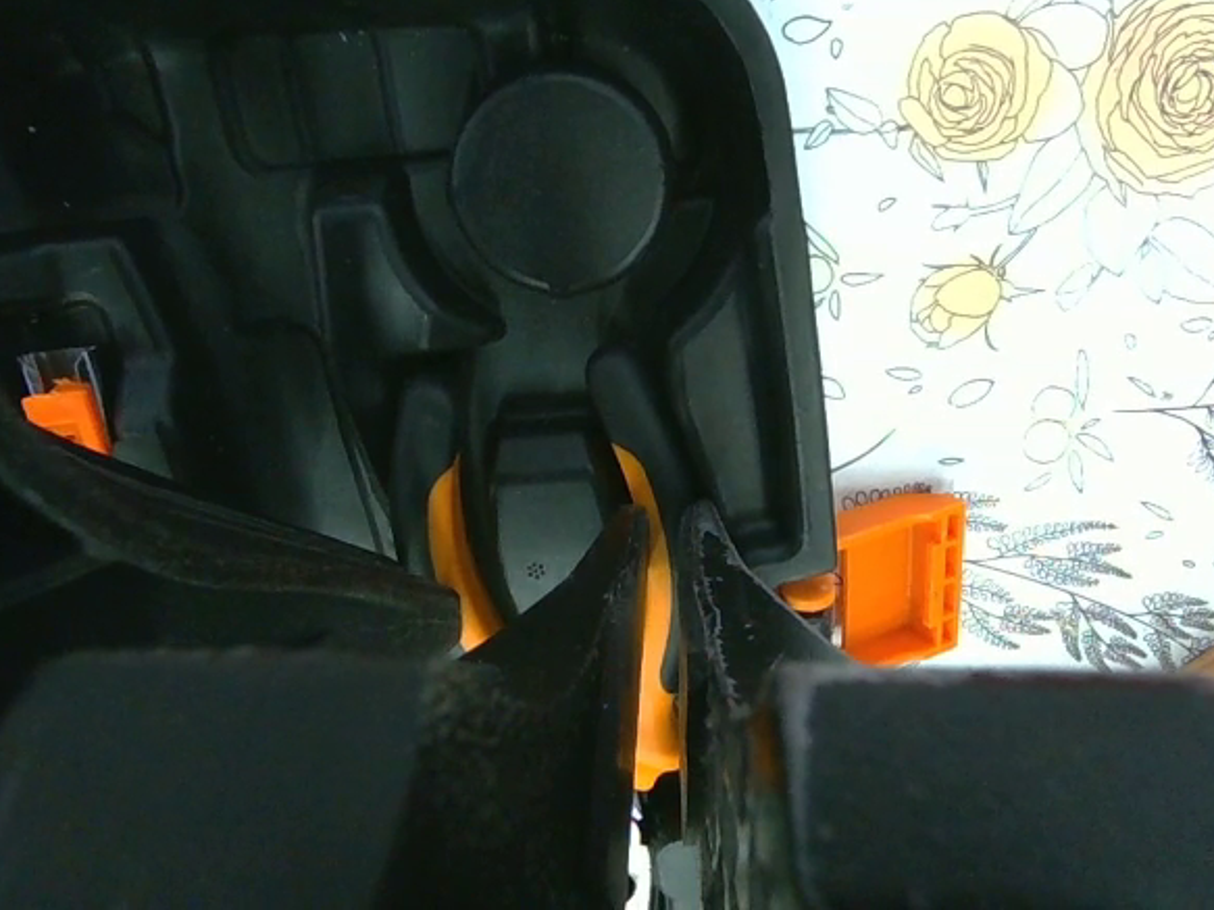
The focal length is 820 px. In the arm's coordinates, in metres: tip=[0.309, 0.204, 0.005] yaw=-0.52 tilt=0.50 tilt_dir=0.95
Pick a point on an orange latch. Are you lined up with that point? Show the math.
Orange latch: at (67, 411)
Where the gripper would land: (653, 479)
Error right in the picture ≈ -0.100 m
Error up in the picture ≈ 0.024 m
Picture right, in the arm's axes = (cos(yaw), sin(yaw)) = (cos(-0.52), sin(-0.52)) = (0.868, -0.497)
Picture up, in the arm's axes = (-sin(yaw), cos(yaw)) = (0.497, 0.868)
Move = error right × picture right + error up × picture up = -0.100 × (0.868, -0.497) + 0.024 × (0.497, 0.868) = (-0.075, 0.071) m
Target = tip + move = (0.309, 0.204) + (-0.075, 0.071) = (0.234, 0.275) m
Distance to move = √((-0.075)² + 0.071²) = 0.103 m
Lined up (within 0.02 m)? 0.103 ≥ 0.02, so no
